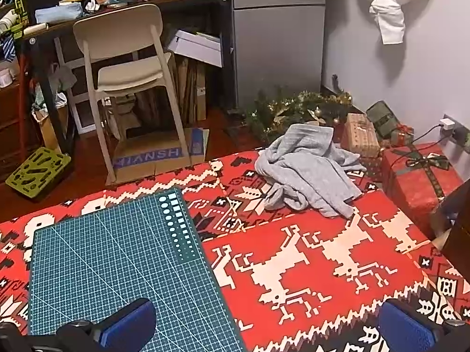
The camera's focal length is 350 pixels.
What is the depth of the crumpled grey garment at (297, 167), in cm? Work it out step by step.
True span ≈ 16.7 cm
Edges: (255, 162), (346, 174)
Span in the image = sqrt((346 - 255)^2 + (174 - 162)^2) = 92 px
Distance = focal length * true span / span in the image = 350 * 16.7 / 92 = 63.5 cm
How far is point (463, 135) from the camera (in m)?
1.146
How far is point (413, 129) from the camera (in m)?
1.444
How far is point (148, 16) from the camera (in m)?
1.033
